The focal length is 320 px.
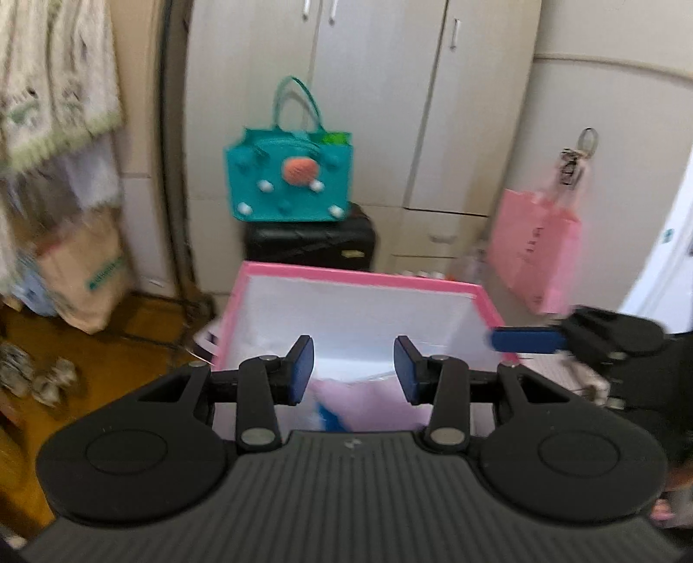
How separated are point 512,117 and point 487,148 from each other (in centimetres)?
14.9

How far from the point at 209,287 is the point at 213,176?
418 millimetres

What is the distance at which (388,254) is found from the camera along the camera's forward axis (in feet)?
3.754

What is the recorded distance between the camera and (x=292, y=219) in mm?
791

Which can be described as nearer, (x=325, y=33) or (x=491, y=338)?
(x=491, y=338)

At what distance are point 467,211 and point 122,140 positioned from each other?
123.5 cm

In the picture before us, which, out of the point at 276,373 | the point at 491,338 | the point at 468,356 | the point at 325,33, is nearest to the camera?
the point at 276,373

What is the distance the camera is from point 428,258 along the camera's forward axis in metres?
1.190

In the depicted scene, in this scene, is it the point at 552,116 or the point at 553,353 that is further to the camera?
the point at 552,116

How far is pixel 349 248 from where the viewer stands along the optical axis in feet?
2.725

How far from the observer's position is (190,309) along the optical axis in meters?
1.057

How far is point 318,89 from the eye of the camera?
0.780m

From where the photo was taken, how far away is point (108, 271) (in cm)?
84.3

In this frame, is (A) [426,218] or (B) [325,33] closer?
(B) [325,33]

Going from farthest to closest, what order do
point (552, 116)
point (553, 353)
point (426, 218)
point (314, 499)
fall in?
point (426, 218) > point (552, 116) > point (553, 353) > point (314, 499)

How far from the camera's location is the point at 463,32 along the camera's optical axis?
28.35 inches

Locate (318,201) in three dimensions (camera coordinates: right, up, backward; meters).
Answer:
(-0.076, 0.162, -0.771)

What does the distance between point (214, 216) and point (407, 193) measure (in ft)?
2.026

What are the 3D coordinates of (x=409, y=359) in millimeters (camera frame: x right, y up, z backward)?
(24, -36, -124)

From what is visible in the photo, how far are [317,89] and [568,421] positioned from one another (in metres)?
0.901

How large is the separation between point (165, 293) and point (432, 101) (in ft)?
3.990

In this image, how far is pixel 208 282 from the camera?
1068 mm

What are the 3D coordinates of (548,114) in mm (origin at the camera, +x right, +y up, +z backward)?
(623, 482, -789)
